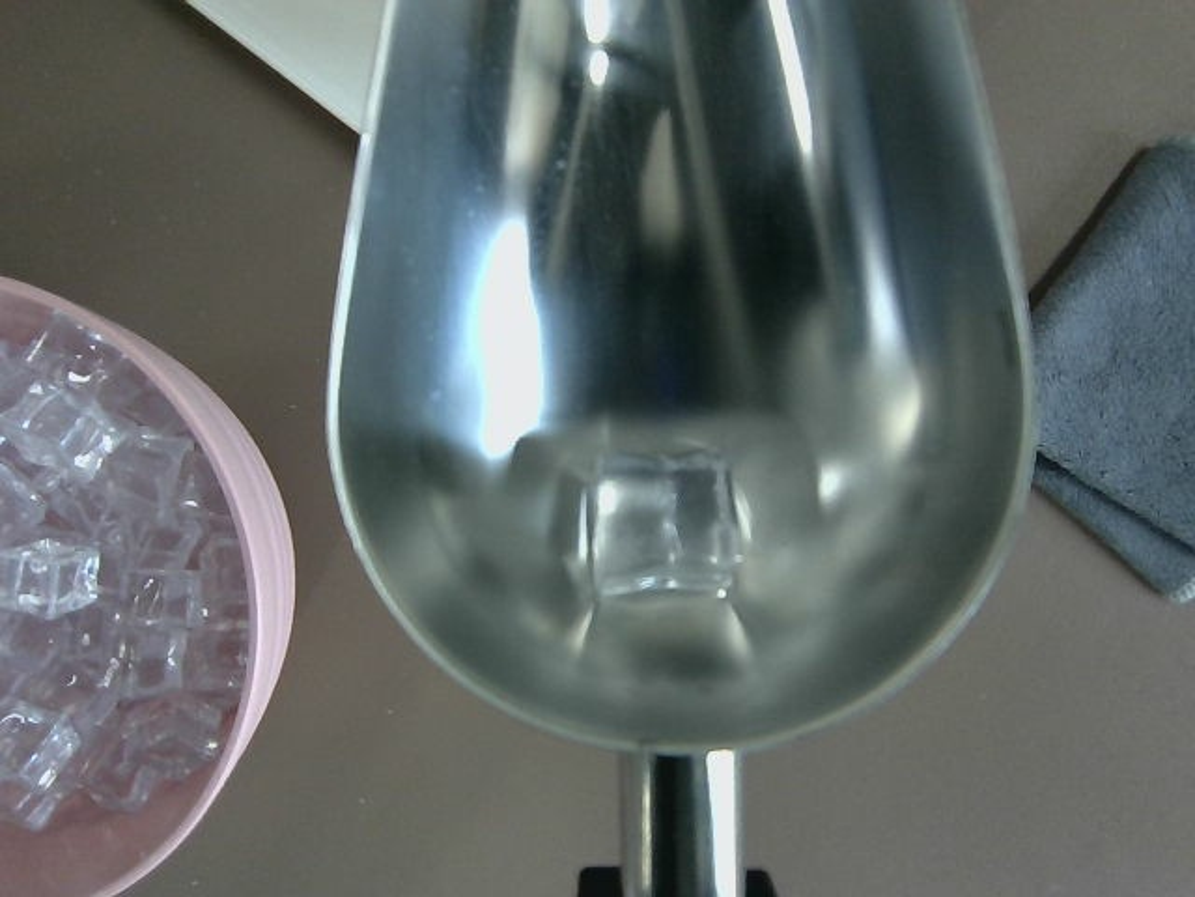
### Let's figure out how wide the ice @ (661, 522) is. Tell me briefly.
roughly 0.026 meters

